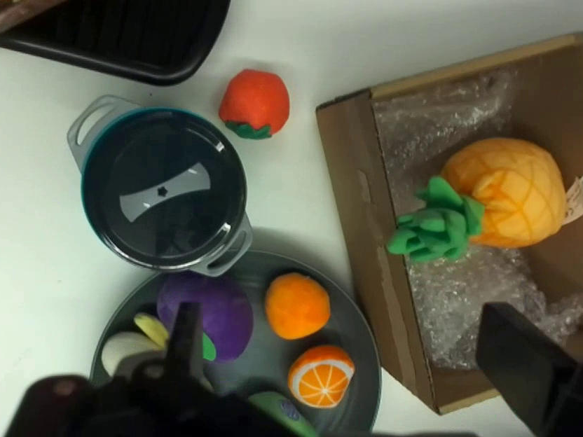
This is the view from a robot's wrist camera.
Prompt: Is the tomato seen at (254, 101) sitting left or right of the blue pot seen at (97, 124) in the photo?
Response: right

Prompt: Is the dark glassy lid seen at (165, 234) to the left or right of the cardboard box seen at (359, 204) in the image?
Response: left

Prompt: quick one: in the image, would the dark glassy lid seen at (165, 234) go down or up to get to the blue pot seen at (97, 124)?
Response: up

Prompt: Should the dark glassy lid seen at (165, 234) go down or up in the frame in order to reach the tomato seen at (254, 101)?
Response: up

